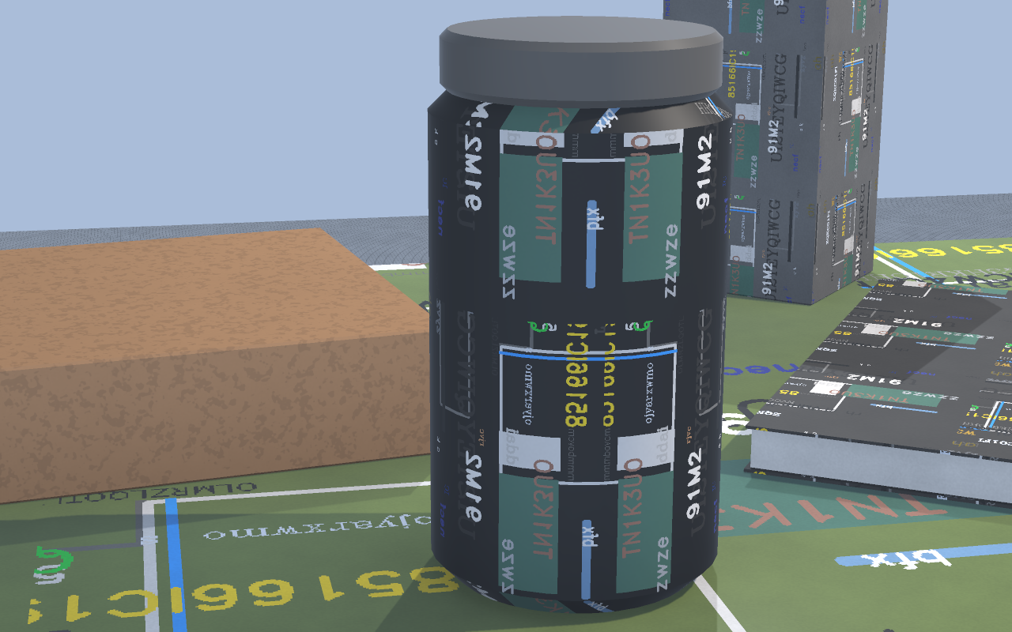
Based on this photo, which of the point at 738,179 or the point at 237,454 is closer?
the point at 237,454

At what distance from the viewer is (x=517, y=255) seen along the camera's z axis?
0.415 metres

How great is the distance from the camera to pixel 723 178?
42.9 cm

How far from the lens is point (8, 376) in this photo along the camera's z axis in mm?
504

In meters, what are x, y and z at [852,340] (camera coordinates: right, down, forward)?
(0.123, 0.009, 0.630)

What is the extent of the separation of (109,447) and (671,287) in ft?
0.620

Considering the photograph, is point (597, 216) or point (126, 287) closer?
point (597, 216)

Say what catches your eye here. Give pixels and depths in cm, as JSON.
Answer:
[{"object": "jar", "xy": [577, 307], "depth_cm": 41.5}]

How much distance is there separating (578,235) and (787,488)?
152mm

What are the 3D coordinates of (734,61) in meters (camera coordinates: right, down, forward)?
(0.094, -0.105, 0.730)

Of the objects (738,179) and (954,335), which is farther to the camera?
(738,179)

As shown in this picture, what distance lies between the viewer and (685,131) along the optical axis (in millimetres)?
412

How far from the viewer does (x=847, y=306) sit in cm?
73.6

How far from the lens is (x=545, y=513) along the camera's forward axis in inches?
16.88

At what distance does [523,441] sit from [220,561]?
0.099 m

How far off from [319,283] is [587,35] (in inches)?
8.19

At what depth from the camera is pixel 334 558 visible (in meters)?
0.475

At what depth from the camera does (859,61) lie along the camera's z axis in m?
0.746
